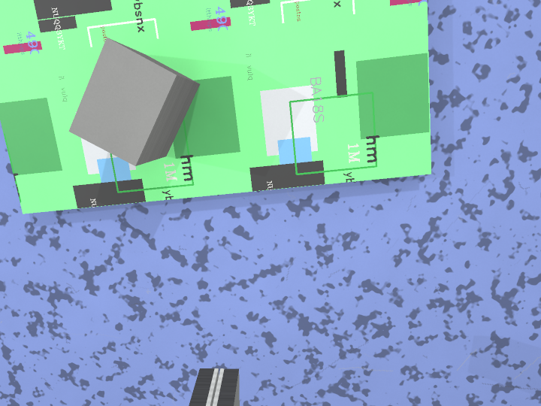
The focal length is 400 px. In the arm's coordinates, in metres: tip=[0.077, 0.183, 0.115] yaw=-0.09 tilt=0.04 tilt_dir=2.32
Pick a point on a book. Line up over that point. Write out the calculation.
Book: at (246, 107)
Spot straight below the gripper: (248, 280)
Error right in the picture ≈ 0.000 m
Error up in the picture ≈ 0.098 m
Picture right, in the arm's axes = (cos(yaw), sin(yaw)) = (cos(-0.09), sin(-0.09)) = (0.996, -0.090)
Picture up, in the arm's axes = (-sin(yaw), cos(yaw)) = (0.090, 0.996)
Move = error right × picture right + error up × picture up = 0.000 × (0.996, -0.090) + 0.098 × (0.090, 0.996) = (0.009, 0.098) m
Goal = tip + move = (0.077, 0.183) + (0.009, 0.098) = (0.086, 0.281) m
Length of the move = √(0.009² + 0.098²) = 0.098 m
Lined up already (within 0.02 m)? 0.098 ≥ 0.02, so no
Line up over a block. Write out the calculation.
Block: at (133, 104)
Spot straight below the gripper: (248, 280)
Error right in the picture ≈ -0.041 m
Error up in the picture ≈ 0.099 m
Picture right, in the arm's axes = (cos(yaw), sin(yaw)) = (cos(-0.09), sin(-0.09)) = (0.996, -0.090)
Picture up, in the arm's axes = (-sin(yaw), cos(yaw)) = (0.090, 0.996)
Move = error right × picture right + error up × picture up = -0.041 × (0.996, -0.090) + 0.099 × (0.090, 0.996) = (-0.032, 0.102) m
Goal = tip + move = (0.077, 0.183) + (-0.032, 0.102) = (0.045, 0.285) m
Length of the move = √((-0.032)² + 0.102²) = 0.107 m
Lined up already (within 0.02 m)? 0.107 ≥ 0.02, so no
